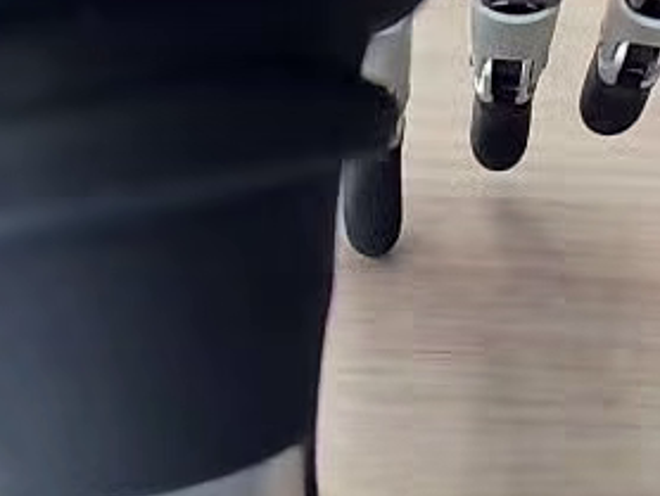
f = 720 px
[request] As seen in the photo, which lies farther from the camera: the point at (578, 302) or the point at (27, 39)?
[reply] the point at (578, 302)
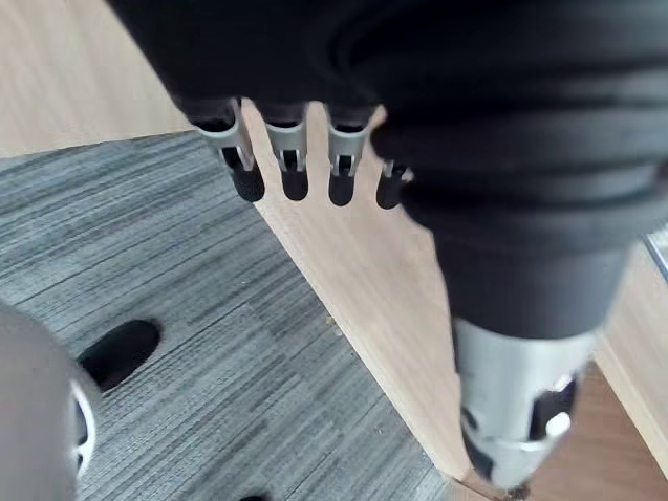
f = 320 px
[request] As seen in the photo, which lies farther from the camera: the point at (625, 472) or the point at (446, 412)?
[reply] the point at (446, 412)
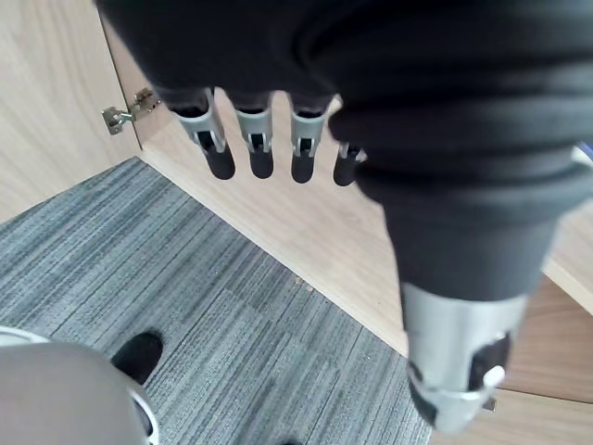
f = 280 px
[request] As seen in the photo, which lies farther from the camera: the point at (286, 240) or the point at (455, 360)?
[reply] the point at (286, 240)
